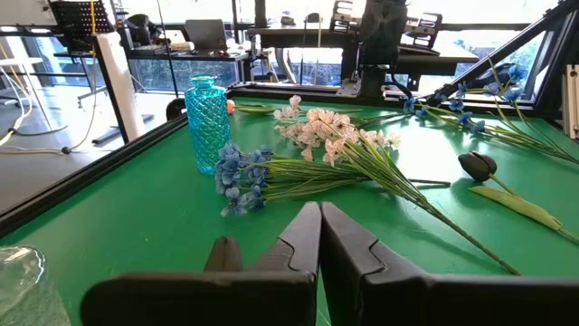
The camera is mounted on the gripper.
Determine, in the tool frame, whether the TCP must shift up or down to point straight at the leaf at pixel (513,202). down
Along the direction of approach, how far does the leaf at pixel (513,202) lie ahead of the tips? 213 mm
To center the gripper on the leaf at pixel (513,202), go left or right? right
